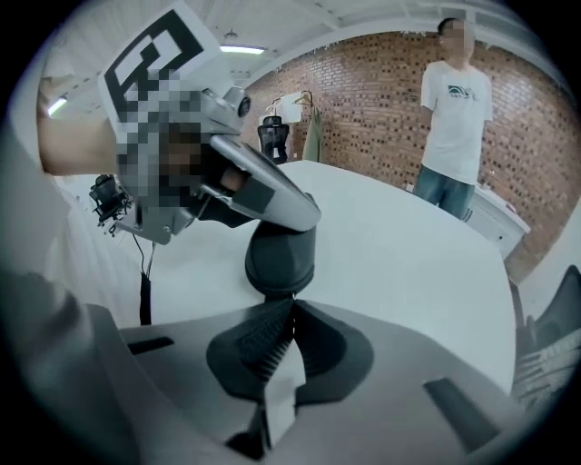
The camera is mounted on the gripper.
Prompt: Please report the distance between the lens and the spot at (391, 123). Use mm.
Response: 1197 millimeters

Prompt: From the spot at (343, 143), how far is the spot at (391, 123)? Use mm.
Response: 792 millimeters

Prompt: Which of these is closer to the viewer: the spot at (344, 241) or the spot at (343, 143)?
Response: The spot at (344, 241)

